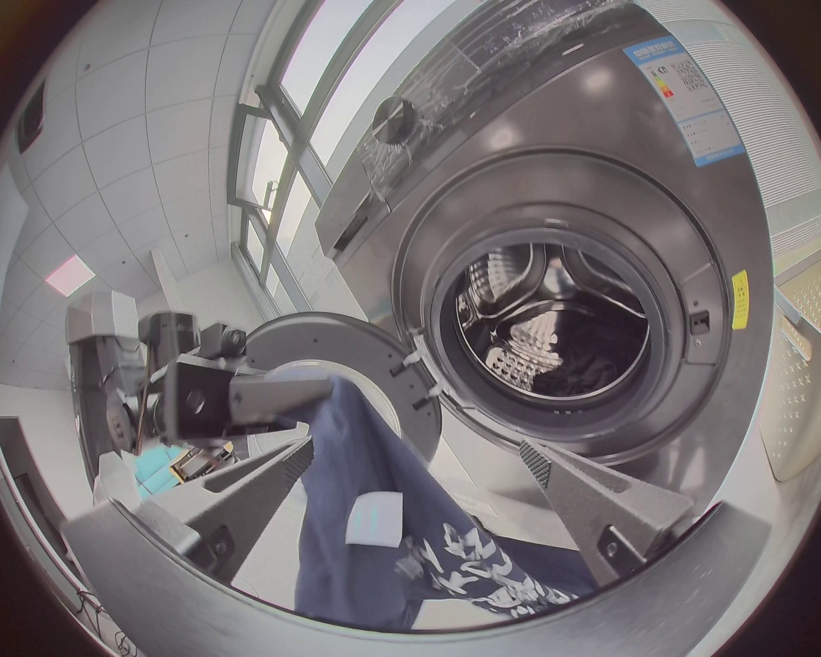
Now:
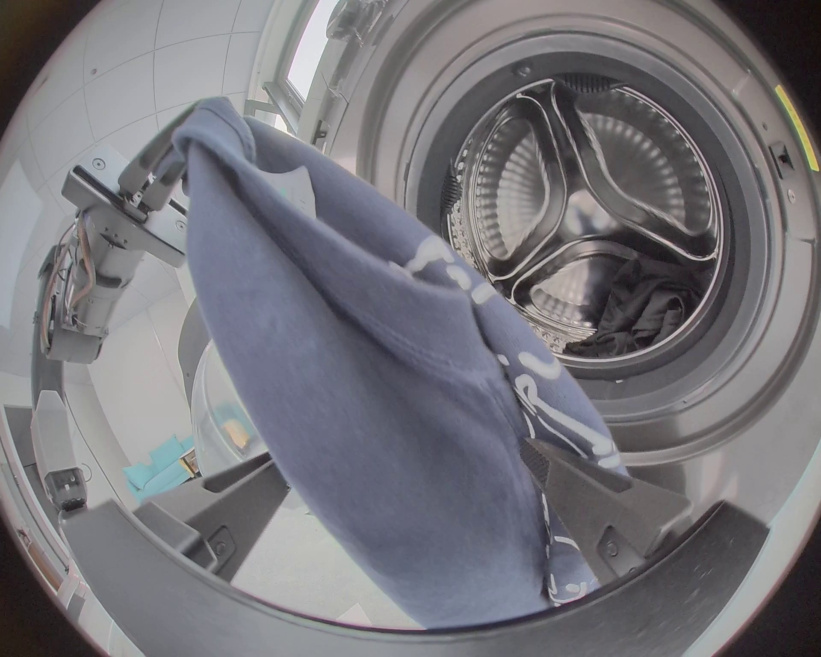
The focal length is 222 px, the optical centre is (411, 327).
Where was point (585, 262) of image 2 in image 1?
[554, 313]
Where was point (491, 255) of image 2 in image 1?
[481, 299]
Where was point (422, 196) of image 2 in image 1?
[446, 297]
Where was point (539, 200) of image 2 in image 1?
[523, 264]
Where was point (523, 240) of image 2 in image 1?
[507, 290]
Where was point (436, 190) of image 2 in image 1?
[454, 288]
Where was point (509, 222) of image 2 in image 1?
[497, 276]
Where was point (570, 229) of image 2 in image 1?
[545, 287]
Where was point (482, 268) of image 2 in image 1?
[472, 311]
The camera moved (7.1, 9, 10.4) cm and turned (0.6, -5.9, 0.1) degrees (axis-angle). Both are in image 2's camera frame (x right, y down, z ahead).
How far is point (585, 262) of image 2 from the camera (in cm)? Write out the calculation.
In image 1: (554, 313)
Lens distortion: too large to triangulate
Depth: about 33.5 cm
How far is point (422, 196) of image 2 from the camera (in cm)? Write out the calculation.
In image 1: (446, 297)
Lens distortion: too large to triangulate
Depth: about 20.1 cm
